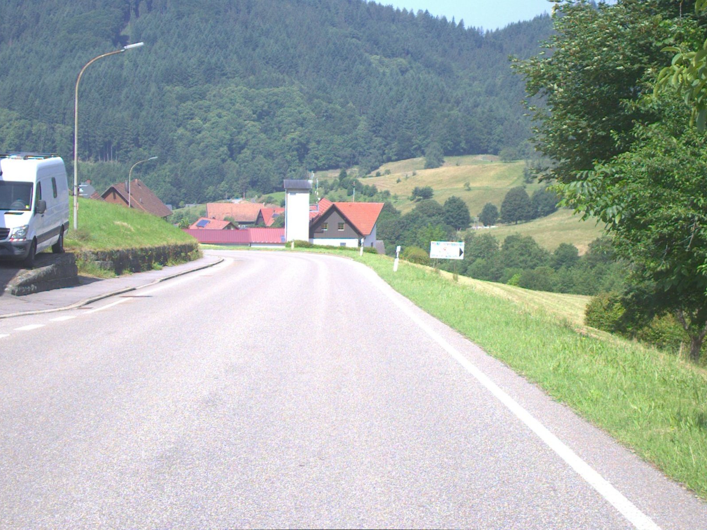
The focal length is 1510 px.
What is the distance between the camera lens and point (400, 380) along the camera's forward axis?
1544 cm

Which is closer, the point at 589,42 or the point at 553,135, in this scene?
the point at 589,42

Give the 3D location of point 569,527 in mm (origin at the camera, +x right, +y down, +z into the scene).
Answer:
(1126, 1358, 7908)

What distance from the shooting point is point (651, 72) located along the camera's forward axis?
2457cm

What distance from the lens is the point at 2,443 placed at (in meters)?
10.7

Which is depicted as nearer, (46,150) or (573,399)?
(573,399)

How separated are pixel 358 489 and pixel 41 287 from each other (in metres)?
26.2

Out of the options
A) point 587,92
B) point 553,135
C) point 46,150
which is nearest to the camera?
point 587,92

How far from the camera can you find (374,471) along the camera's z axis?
9558 mm

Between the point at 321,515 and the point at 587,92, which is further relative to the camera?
the point at 587,92

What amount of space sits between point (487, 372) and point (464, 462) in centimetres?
641

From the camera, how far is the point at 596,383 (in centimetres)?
1455

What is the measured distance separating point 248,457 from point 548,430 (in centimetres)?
277

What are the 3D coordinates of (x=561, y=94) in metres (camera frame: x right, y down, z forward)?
(3.63, -2.96, 26.49)

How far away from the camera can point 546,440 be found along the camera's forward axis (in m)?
11.2

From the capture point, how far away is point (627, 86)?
23.5m

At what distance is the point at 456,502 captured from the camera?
8.58 metres

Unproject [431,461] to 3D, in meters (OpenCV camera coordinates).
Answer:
(0.52, 1.30, 10.07)

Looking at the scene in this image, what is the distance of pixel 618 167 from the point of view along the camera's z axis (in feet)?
75.5

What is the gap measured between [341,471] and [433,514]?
1.45 m

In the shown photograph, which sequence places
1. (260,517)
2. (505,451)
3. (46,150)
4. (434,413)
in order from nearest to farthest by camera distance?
1. (260,517)
2. (505,451)
3. (434,413)
4. (46,150)

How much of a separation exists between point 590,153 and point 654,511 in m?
16.7

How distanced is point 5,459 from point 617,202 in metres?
14.3
